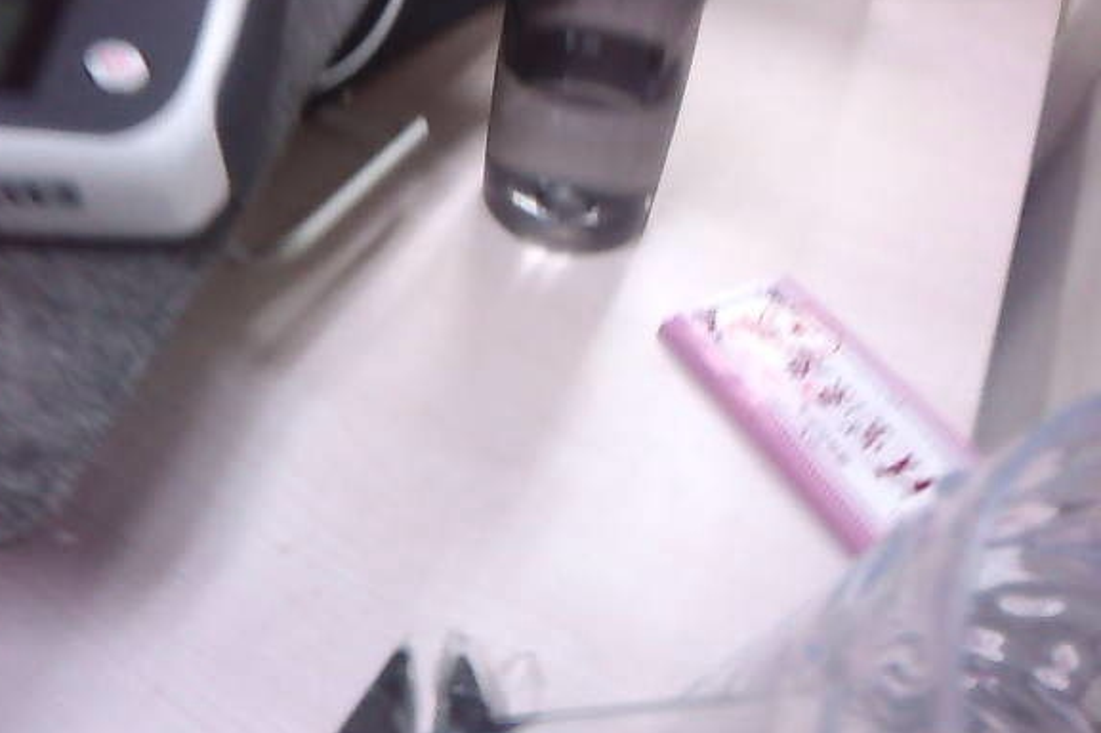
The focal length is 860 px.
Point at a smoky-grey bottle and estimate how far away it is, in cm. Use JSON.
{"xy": [598, 48], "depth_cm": 28.1}
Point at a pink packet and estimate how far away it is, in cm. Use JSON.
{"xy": [815, 409], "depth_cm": 28.9}
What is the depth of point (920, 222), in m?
0.373
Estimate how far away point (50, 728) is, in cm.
20.8
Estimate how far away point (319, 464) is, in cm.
26.5
